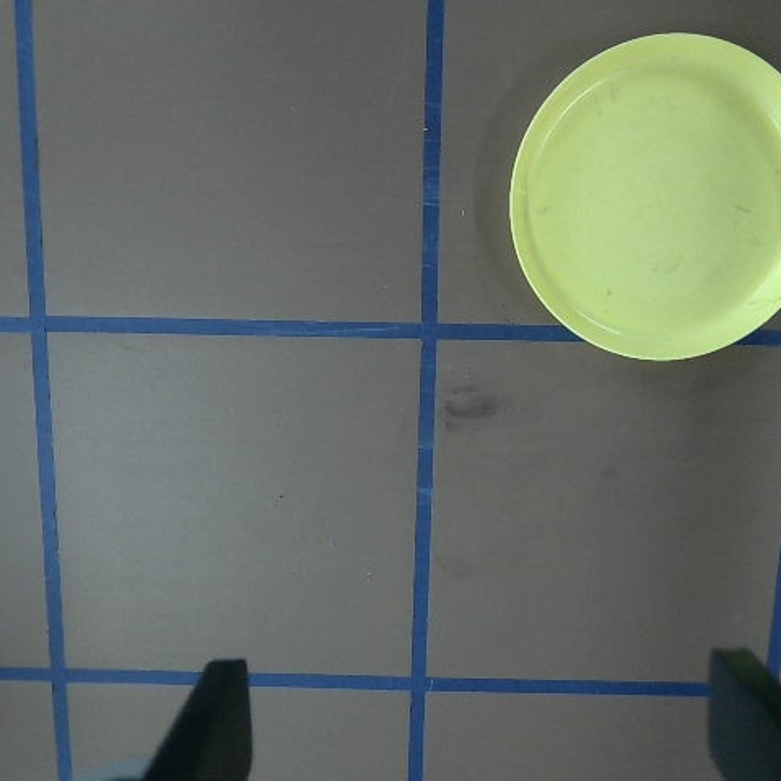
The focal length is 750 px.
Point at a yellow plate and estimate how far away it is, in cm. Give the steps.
Pixel: (671, 178)
Opposite edges: (668, 34), (668, 358)
Size in the image = 358 - 34 = 324 px
Actual size ≈ 18.5 cm
Depth = focal length * actual size / size in the image = 750 * 18.5 / 324 = 42.8 cm
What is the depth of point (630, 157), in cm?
44.8
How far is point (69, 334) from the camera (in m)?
0.472
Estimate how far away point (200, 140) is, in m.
0.452
